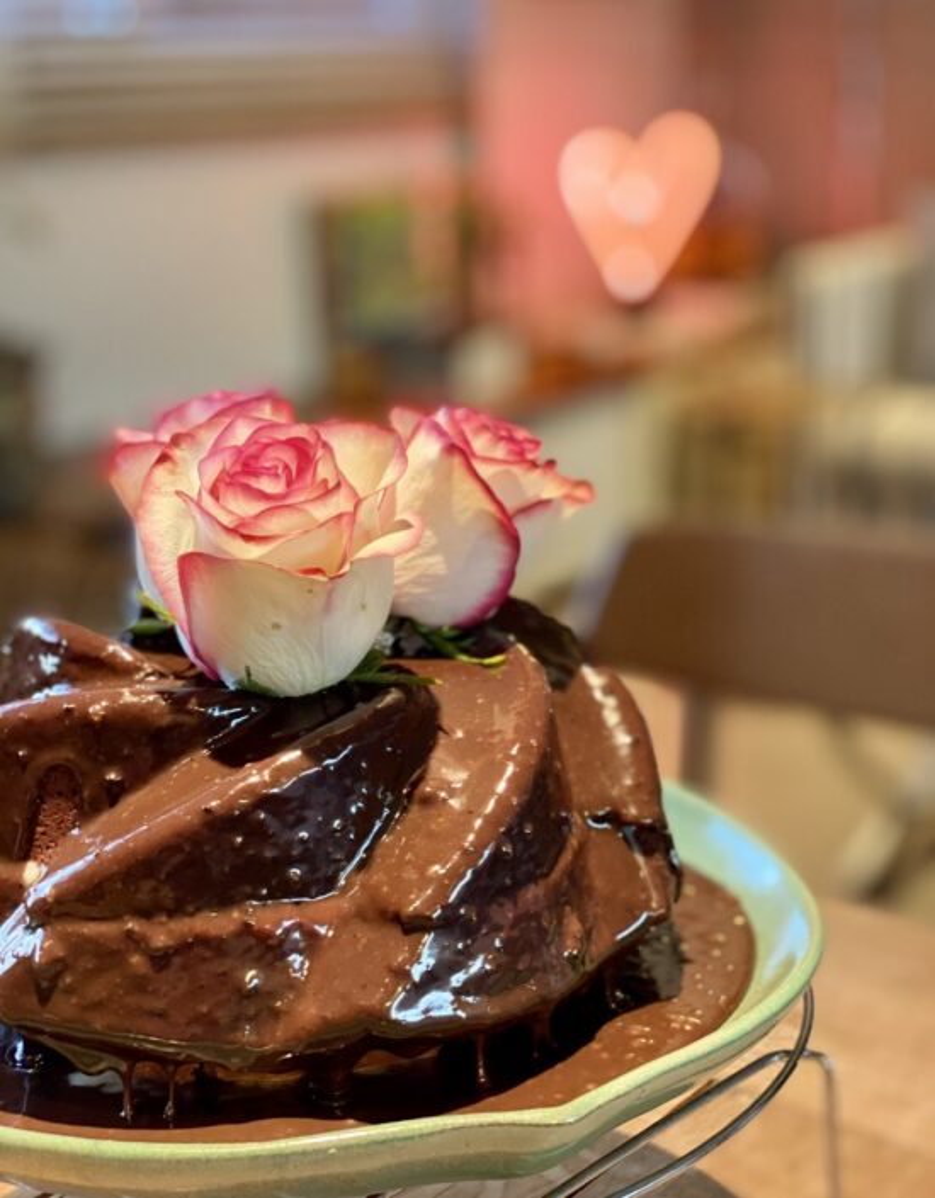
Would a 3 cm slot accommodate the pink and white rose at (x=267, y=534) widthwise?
No
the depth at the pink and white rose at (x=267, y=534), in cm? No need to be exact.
Around 55 cm
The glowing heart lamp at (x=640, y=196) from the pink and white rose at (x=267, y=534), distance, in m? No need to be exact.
Around 2.17 m
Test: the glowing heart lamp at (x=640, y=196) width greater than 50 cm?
No
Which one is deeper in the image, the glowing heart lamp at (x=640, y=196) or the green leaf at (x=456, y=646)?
The glowing heart lamp
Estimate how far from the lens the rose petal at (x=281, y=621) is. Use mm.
Around 559 mm
